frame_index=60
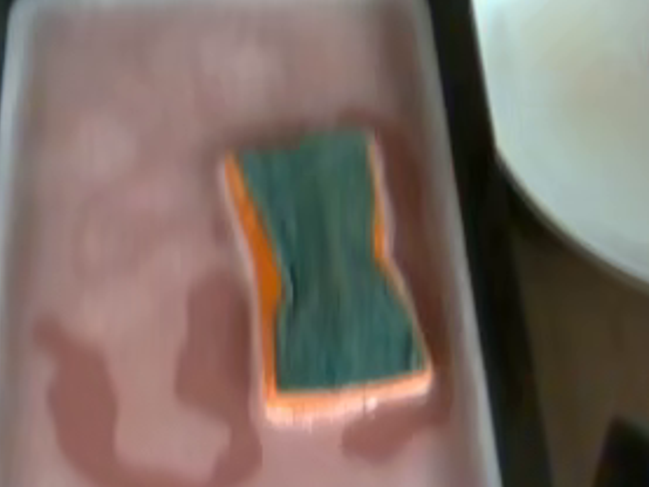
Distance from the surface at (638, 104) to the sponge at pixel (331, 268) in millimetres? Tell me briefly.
They're about 148 mm apart.
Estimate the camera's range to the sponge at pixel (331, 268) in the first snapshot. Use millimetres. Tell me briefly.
268 mm from the camera.
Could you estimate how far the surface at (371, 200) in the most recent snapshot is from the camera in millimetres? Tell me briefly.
That's 282 mm.
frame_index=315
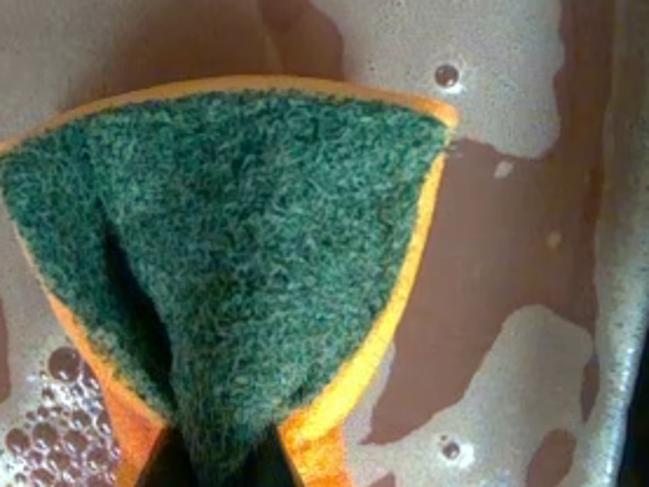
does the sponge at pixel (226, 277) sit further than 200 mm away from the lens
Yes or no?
No
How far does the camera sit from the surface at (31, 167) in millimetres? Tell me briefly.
Around 84 mm.
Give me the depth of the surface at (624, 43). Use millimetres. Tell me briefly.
124 mm, roughly.
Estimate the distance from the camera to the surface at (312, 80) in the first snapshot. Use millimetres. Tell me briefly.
About 307 mm from the camera.
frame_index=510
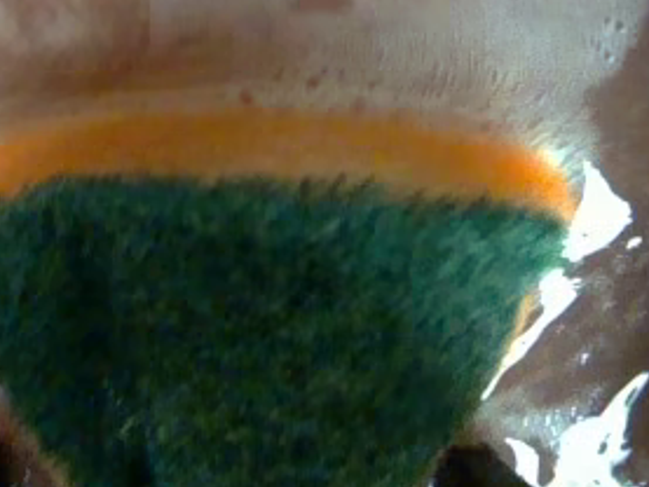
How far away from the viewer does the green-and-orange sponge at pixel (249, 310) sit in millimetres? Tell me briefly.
About 72 mm.
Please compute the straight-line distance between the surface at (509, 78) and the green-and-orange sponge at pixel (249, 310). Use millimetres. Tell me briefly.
Close to 34 mm.
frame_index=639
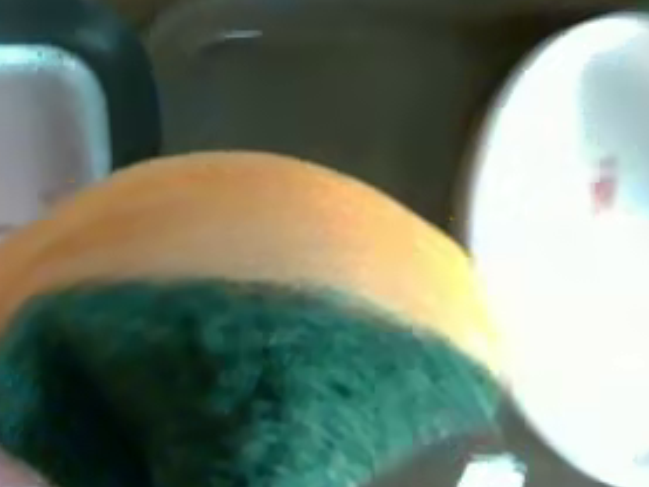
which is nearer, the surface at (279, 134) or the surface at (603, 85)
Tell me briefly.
The surface at (279, 134), I think.
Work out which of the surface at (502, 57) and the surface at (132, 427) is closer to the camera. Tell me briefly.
The nearer one is the surface at (132, 427).
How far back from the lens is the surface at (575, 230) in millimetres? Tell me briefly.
Maybe 336 mm.
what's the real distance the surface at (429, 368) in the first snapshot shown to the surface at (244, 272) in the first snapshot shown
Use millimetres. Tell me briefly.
Estimated: 73 mm.
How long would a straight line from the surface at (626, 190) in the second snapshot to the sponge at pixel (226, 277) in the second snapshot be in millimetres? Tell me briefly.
approx 75 mm
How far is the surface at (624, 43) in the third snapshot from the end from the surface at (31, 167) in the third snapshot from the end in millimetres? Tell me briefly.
93 mm
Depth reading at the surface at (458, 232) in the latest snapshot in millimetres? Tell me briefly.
Around 302 mm.
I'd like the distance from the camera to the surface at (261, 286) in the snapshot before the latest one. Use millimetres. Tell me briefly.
It's about 72 mm away.
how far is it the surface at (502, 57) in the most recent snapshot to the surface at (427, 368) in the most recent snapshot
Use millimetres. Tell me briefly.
Approximately 272 mm.
